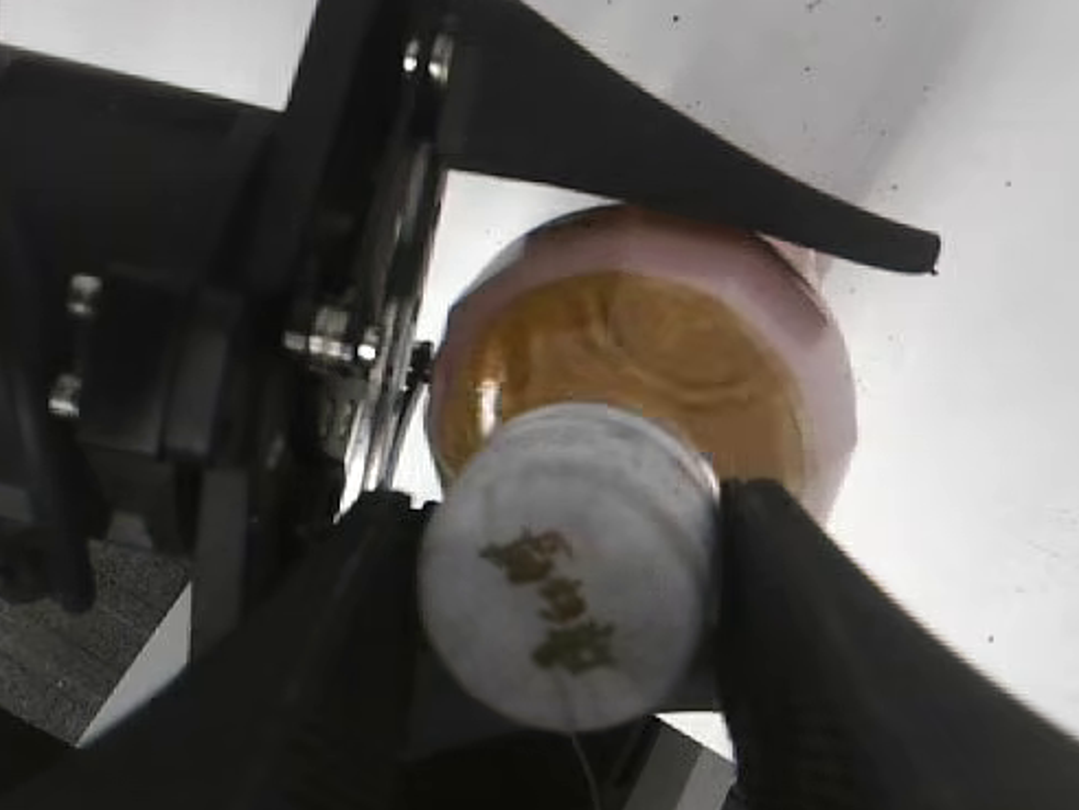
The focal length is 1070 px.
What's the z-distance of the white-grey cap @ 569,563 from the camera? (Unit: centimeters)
10.1
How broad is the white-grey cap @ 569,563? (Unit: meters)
0.028
